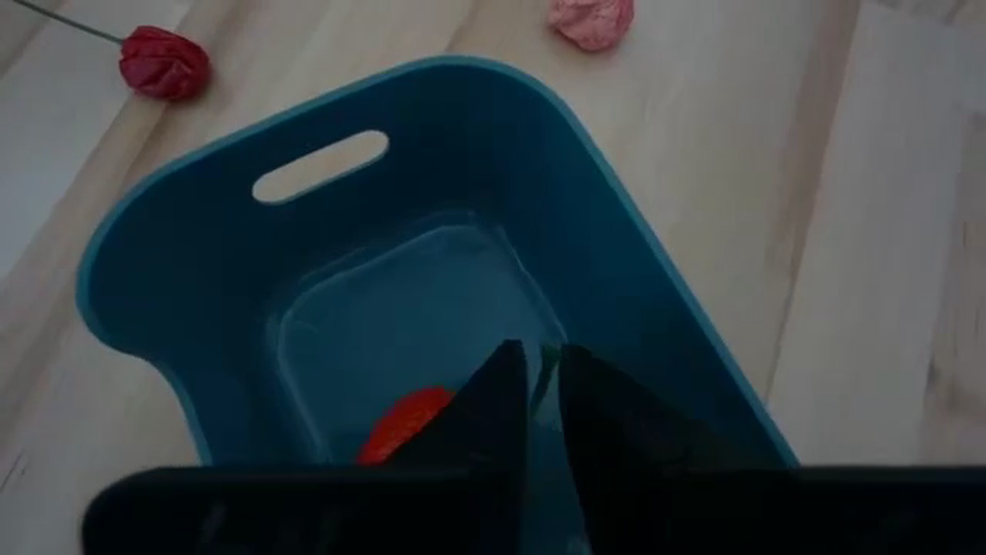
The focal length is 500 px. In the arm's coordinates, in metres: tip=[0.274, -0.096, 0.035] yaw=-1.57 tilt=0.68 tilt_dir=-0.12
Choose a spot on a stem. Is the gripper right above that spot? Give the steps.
Stem: pixel (103, 36)
Where the gripper would land: (517, 391)
Offset right in the image ≈ -0.145 m
Offset up in the image ≈ 0.121 m
Image right, in the arm's axes = (cos(yaw), sin(yaw)) = (cos(-1.57), sin(-1.57)) = (0.001, -1.000)
Image up, in the arm's axes = (-sin(yaw), cos(yaw)) = (1.000, 0.001)
Move = offset right * image right + offset up * image up = -0.145 * (0.001, -1.000) + 0.121 * (1.000, 0.001) = (0.121, 0.145) m
Goal = tip + move = (0.274, -0.096) + (0.121, 0.145) = (0.395, 0.049) m
Distance to move = sqrt(0.121^2 + 0.145^2) = 0.189 m
Lined up (within 0.02 m)? 0.189 >= 0.02, so no
